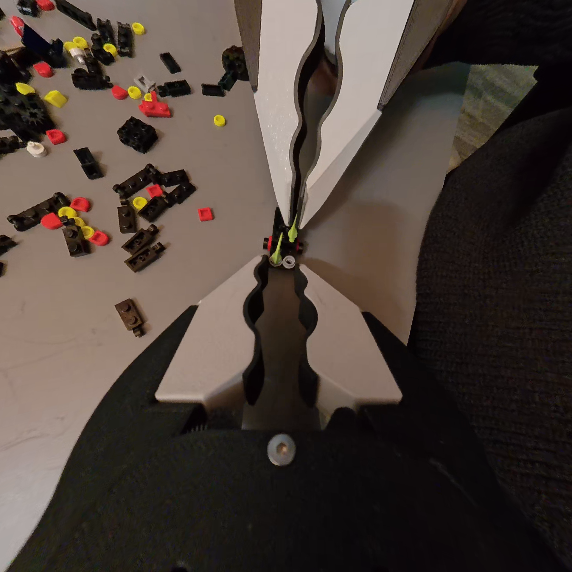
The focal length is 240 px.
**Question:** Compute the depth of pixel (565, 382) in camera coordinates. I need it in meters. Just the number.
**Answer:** 0.123

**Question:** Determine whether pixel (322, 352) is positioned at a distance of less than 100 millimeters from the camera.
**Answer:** Yes

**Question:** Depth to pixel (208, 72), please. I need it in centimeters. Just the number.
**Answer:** 18.9

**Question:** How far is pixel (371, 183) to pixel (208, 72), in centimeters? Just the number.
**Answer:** 15.6

